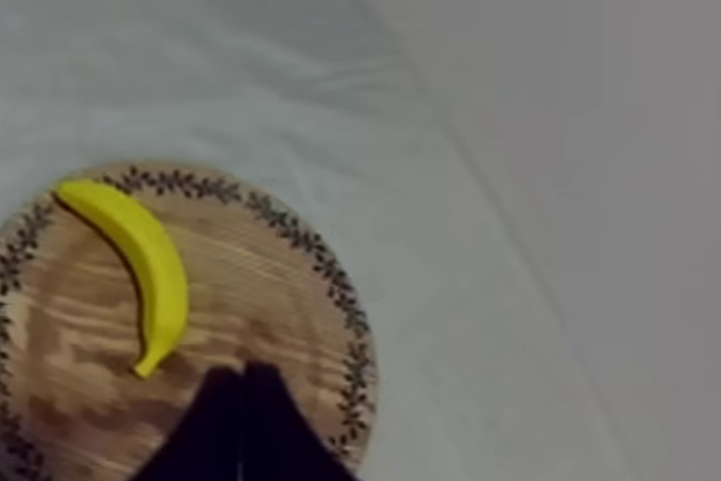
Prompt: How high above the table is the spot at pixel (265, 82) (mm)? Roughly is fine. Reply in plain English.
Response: The spot at pixel (265, 82) is 0 mm above the table.

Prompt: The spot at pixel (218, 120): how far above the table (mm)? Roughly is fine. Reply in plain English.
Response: Measured up from the table, the spot at pixel (218, 120) is at 0 mm.

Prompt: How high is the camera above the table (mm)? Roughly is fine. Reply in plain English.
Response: The lens's height over the table is 452 mm.

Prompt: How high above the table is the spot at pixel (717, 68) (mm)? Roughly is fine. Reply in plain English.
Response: Measured up from the table, the spot at pixel (717, 68) is at 258 mm.

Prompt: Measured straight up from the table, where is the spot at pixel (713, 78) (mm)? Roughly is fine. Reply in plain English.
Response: The spot at pixel (713, 78) is 250 mm above the table.

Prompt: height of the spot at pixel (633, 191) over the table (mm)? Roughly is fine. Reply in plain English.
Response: Measured up from the table, the spot at pixel (633, 191) is at 128 mm.

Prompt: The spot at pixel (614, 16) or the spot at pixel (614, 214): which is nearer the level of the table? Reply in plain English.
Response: The one that's lower is the spot at pixel (614, 214).

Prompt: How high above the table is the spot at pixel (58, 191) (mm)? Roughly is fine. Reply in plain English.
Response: Measured up from the table, the spot at pixel (58, 191) is at 20 mm.

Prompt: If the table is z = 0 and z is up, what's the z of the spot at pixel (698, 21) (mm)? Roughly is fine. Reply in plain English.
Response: Measured up from the table, the spot at pixel (698, 21) is at 268 mm.

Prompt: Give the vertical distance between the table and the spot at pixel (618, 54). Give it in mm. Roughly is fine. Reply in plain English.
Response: Measured up from the table, the spot at pixel (618, 54) is at 187 mm.

